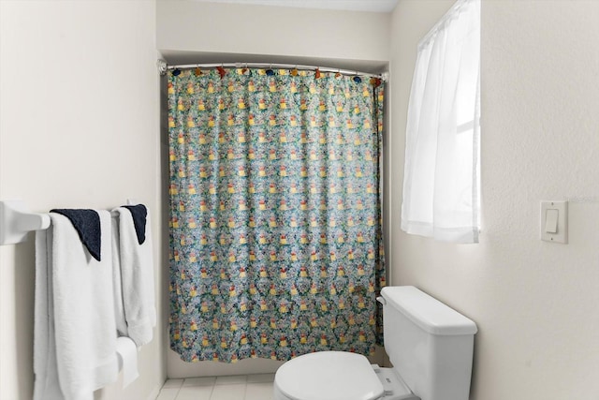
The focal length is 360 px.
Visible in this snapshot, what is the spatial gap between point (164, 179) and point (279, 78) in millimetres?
951

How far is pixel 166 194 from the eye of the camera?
2244mm

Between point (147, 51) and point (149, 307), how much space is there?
1365 millimetres

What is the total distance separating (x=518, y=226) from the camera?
1.08 metres

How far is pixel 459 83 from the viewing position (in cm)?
136

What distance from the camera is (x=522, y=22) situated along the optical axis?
3.50ft

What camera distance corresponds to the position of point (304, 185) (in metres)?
2.20

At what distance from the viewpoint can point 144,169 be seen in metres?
1.90

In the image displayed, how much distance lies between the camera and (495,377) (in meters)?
1.20

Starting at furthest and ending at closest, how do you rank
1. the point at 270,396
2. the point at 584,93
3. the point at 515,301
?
the point at 270,396
the point at 515,301
the point at 584,93

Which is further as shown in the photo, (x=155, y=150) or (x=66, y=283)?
(x=155, y=150)

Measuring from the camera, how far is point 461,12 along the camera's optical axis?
1387 millimetres

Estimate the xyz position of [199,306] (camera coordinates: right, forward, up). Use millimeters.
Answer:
(-595, 2146, -637)

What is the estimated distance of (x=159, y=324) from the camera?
212cm

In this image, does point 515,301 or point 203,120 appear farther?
point 203,120

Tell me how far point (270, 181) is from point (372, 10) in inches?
47.6

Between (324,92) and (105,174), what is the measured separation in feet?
4.37

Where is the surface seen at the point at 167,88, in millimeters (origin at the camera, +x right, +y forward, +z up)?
(-835, 2266, 702)

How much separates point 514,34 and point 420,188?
0.72 meters

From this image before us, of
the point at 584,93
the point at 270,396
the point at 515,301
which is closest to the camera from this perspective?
the point at 584,93

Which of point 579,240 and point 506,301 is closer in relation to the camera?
point 579,240

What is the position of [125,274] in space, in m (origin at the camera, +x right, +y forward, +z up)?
(-0.61, 1.27, -0.26)

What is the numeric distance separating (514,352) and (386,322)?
2.48ft
